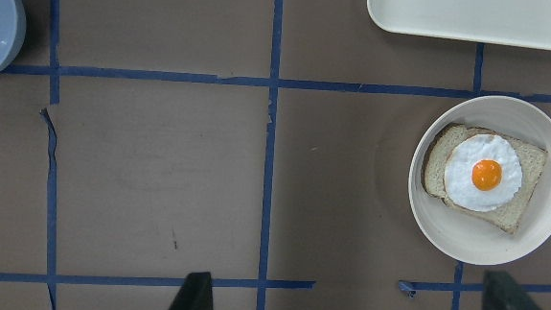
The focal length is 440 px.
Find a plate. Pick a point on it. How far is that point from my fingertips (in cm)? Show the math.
Where the fingertips would meet: pixel (343, 282), depth ~ 16.0 cm
Plate: pixel (465, 237), depth ~ 53.7 cm
Forward = object depth - fingertip depth = 53.7 - 16.0 = 37.7 cm
Right of the fingertips ~ 17.5 cm
Down from the fingertips ~ 8.2 cm
Distance = sqrt(forward**2 + right**2 + down**2) = sqrt(37.7**2 + 17.5**2 + 8.2**2) = 42.4 cm
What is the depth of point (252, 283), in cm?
52.9
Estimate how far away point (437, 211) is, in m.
0.533
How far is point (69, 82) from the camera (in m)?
0.490
